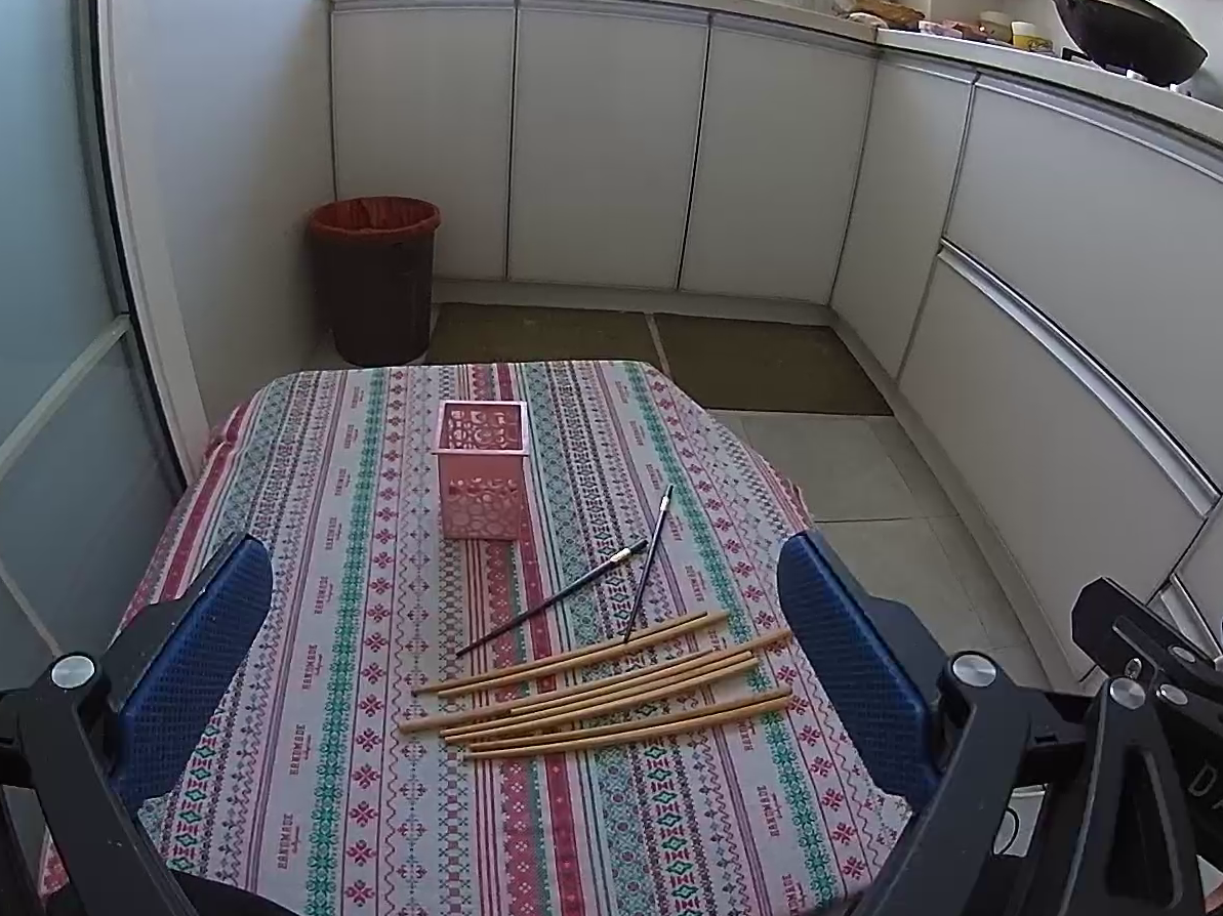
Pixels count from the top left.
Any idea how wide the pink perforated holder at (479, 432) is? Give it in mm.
70 mm.
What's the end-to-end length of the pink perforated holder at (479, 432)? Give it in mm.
121 mm.
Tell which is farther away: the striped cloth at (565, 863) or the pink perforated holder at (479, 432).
The pink perforated holder.
